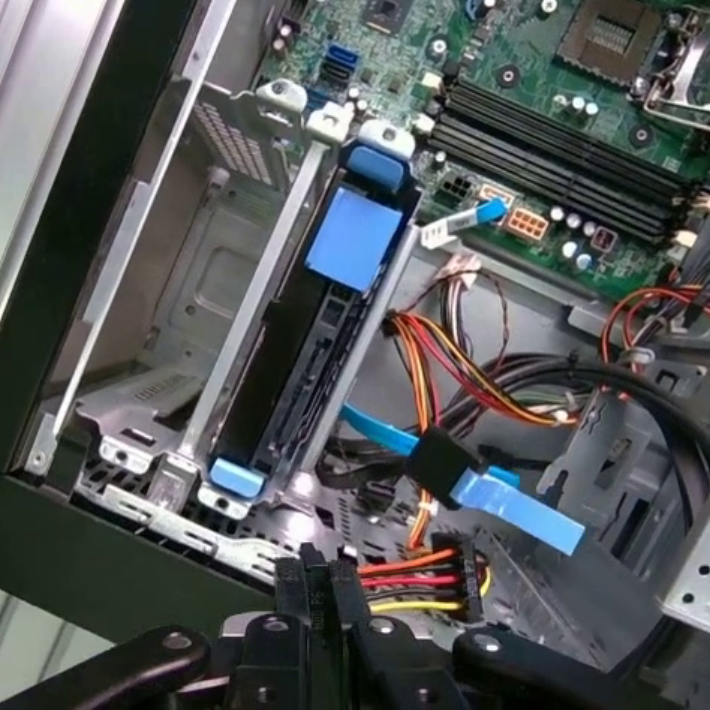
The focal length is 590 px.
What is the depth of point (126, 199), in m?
0.173
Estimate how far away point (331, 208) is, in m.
0.178
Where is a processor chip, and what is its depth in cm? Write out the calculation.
Position in the image: (611, 35)
Edges: (574, 18), (647, 53)
Span in pixels = √((647 - 574)² + (53 - 18)²) = 81 px
True span ≈ 4.1 cm
Distance from the camera = focal length × true span / span in pixels = 590 × 4.1 / 81 = 29.9 cm
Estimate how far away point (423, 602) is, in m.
0.172
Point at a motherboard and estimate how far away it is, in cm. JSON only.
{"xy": [522, 89], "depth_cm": 30.6}
